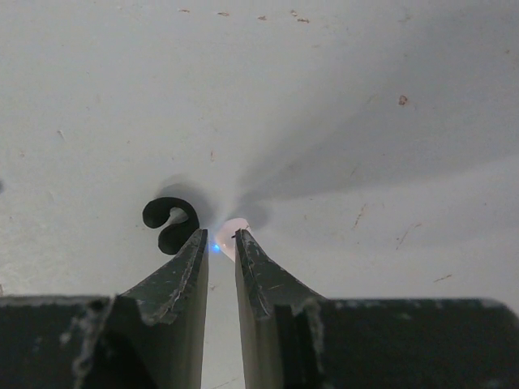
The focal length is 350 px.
the small black earbud left-right offset from the jaws: 2 cm left.
forward distance from the gripper tips along the gripper's axis to the small black earbud: 1 cm.
